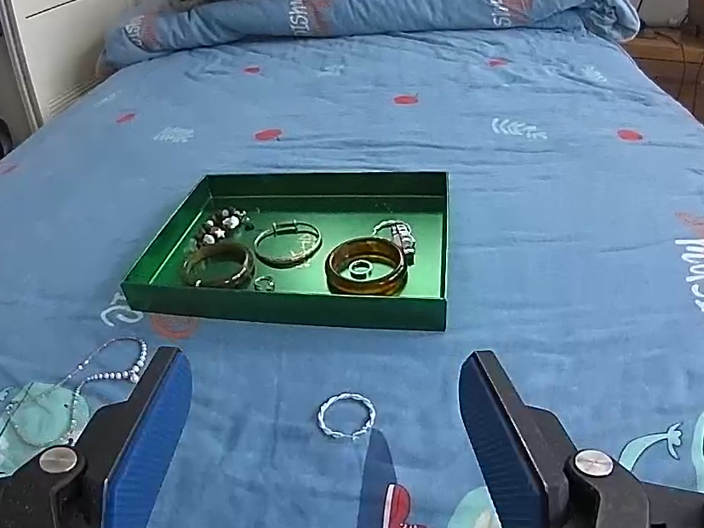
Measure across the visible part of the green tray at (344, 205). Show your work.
Actual span ≈ 30.7 cm
Edges: (148, 246), (446, 251)
Apparent span = √((446 − 148)² + (251 − 246)²) = 298 px
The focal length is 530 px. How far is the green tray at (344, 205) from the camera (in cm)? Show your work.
Depth = focal length × actual span / apparent span = 530 × 30.7 / 298 = 54.6 cm
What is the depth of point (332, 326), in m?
0.44
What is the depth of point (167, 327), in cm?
45.8
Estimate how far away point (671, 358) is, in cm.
34.3
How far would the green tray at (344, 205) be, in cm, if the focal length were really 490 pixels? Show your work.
Depth = focal length × actual span / apparent span = 490 × 30.7 / 298 = 50.5 cm
